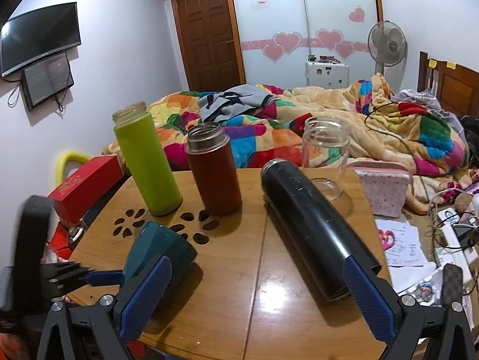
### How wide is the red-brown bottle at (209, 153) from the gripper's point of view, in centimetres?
Approx. 5.6 centimetres

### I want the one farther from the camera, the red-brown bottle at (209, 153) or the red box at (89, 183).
The red box

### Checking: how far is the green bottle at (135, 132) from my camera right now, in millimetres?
Approx. 229 millimetres

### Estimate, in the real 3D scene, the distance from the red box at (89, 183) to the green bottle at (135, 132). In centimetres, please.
Approx. 44.5 centimetres

